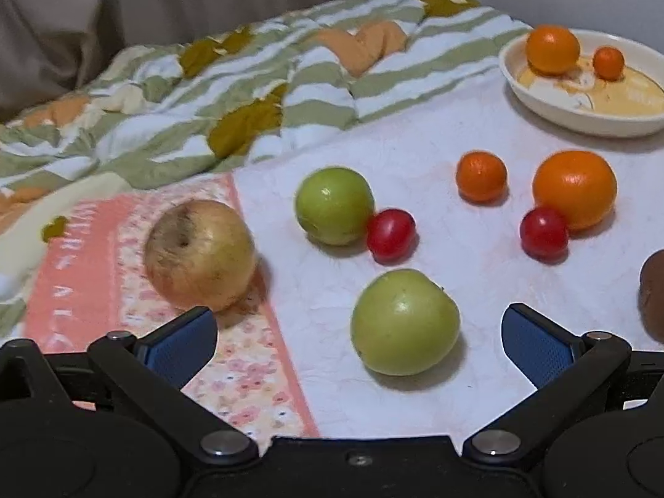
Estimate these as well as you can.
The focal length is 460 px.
Q: As seen in the frame, should the green apple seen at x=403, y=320 be carried up or down to reach the large orange seen at x=550, y=47?
[1] down
[2] up
A: 2
Q: Tell me: is the green apple closer to or farther from the camera than the large orange seen at x=550, y=47?
[1] closer
[2] farther
A: 1
Q: If the cream plate seen at x=547, y=103 stays put, which way does the green apple go to reach it, right or left?
[1] right
[2] left
A: 1
Q: Is the green apple under 1in across?
[1] Yes
[2] No
A: 2
